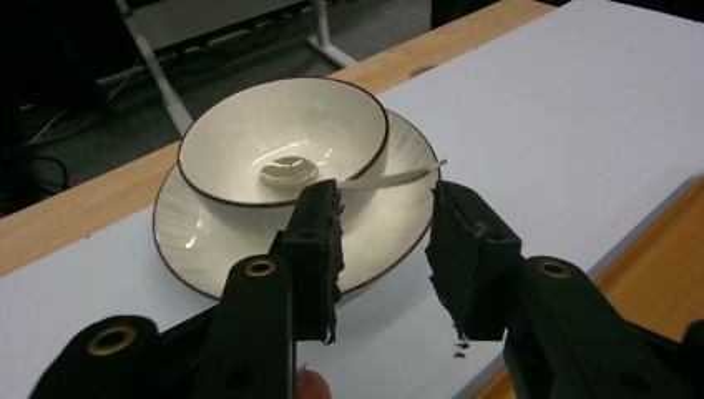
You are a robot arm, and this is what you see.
Tell me how far into the scene the white spoon at x=361, y=182 sits, measured from the camera. (in centimetres) Round it. Answer in JSON.
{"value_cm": 17}

Give me the direct distance from the white plate at x=190, y=241 to the surface at x=510, y=128. (in centimetres) Round it. Answer in JSON.
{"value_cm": 25}

Say which is nearer to the lens: the white bowl at x=283, y=138 or the surface at x=442, y=78. Answer in JSON.
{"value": "white bowl at x=283, y=138"}

What's the depth to the white plate at x=190, y=241? (in centimetres) Round it. Answer in JSON.
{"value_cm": 22}

